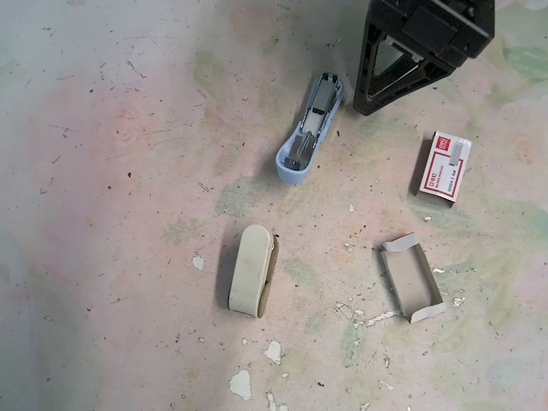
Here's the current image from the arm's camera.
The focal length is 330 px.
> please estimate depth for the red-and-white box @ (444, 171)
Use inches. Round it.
11 inches
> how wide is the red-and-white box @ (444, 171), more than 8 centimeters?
No
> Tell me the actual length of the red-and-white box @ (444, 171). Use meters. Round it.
0.05 meters
